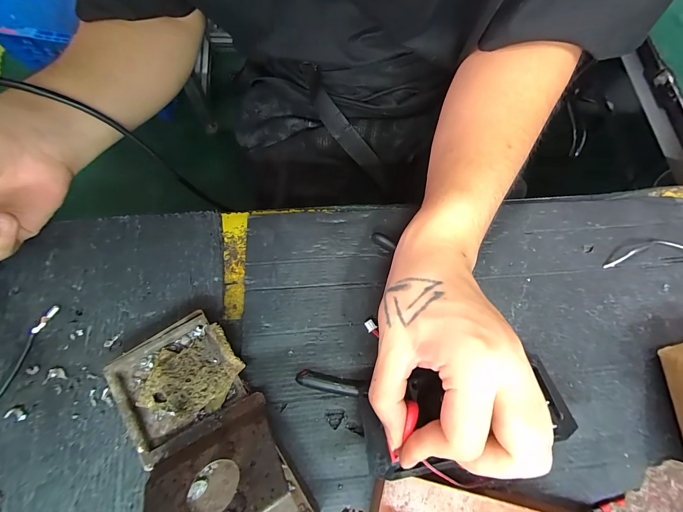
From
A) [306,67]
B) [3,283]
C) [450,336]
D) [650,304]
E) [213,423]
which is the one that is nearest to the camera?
[450,336]

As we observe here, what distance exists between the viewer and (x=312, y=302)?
0.244 m

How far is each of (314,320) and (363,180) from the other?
0.201 meters

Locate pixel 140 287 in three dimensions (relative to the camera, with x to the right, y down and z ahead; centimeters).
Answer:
(-15.6, 2.4, 23.8)

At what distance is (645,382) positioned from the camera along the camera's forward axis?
0.798 feet

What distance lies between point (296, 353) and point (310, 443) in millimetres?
61

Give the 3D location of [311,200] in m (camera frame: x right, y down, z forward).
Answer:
(-0.036, -0.067, 0.373)

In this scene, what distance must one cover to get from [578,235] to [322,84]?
0.995 feet

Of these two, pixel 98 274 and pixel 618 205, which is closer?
pixel 98 274

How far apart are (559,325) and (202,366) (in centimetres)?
27.9

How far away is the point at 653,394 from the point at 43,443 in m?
0.443

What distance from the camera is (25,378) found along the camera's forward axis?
21.2 cm

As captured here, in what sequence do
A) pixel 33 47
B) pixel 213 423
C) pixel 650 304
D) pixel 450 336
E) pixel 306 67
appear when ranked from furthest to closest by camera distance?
pixel 33 47 > pixel 306 67 > pixel 650 304 > pixel 213 423 > pixel 450 336

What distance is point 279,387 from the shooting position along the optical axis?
0.225 metres

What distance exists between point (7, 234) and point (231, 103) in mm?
1112

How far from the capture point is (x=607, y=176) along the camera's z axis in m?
1.093

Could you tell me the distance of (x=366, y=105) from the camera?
354 mm

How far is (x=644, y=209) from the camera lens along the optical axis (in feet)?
0.957

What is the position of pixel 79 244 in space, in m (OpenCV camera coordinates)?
(-0.206, -0.009, 0.242)

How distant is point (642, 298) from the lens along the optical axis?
0.263m

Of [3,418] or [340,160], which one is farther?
[340,160]

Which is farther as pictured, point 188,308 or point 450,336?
point 188,308

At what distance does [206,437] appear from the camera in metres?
0.188
